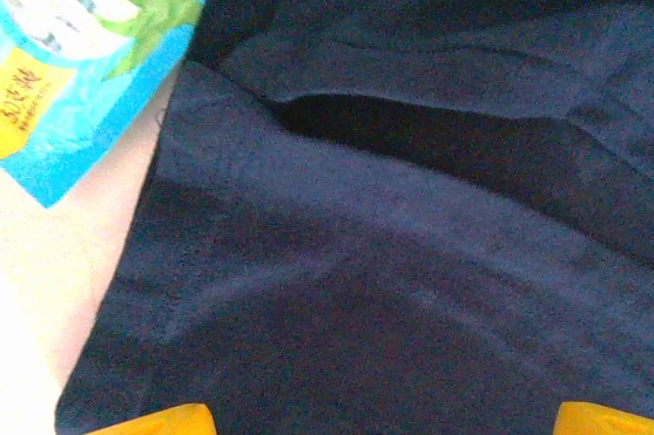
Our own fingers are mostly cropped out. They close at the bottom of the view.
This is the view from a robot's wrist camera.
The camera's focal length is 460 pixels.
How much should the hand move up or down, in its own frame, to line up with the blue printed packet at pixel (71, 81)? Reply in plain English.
The gripper's vertical error to the blue printed packet at pixel (71, 81), expressed in its own frame, is 6.1 cm up.
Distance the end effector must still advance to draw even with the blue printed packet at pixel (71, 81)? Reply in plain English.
For the fingertips to be even with the blue printed packet at pixel (71, 81), the arm must advance 6.2 cm.
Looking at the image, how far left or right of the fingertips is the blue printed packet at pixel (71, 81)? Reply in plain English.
Laterally, the blue printed packet at pixel (71, 81) lies away from the gripper tips by 8.4 cm left.
